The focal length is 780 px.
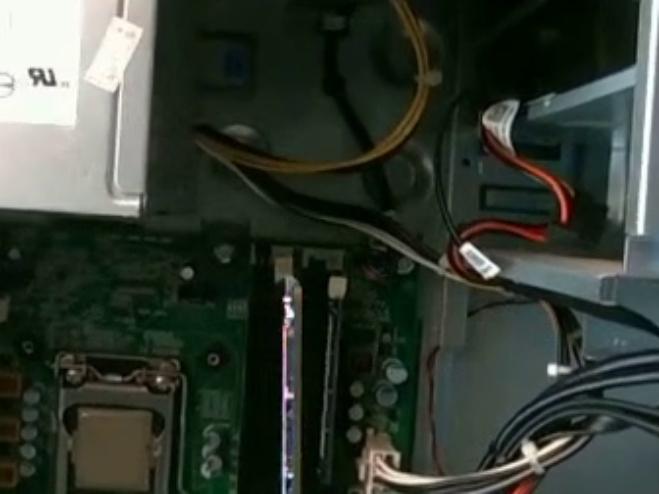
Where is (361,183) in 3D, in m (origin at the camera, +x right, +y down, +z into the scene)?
(0.013, -0.026, 0.324)

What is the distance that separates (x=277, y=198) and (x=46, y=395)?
0.122 m

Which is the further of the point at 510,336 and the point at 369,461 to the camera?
the point at 510,336

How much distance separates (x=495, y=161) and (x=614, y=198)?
0.052 meters

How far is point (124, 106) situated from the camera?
0.165 meters

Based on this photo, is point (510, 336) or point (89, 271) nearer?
point (89, 271)

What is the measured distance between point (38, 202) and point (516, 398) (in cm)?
23.8

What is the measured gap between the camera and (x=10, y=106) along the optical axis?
162mm

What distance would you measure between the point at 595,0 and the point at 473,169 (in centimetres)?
11.7

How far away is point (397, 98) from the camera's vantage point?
0.324m

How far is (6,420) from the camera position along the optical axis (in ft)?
0.973

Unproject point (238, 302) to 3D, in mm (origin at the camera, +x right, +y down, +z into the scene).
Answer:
(-37, 22, 311)

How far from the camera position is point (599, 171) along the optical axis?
1.079ft

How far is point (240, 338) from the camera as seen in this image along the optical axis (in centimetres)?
31.2

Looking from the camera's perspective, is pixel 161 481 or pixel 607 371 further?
pixel 161 481

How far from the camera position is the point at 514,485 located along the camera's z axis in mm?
273

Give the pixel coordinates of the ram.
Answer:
(287, 363)

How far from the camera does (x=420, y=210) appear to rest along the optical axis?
0.327m
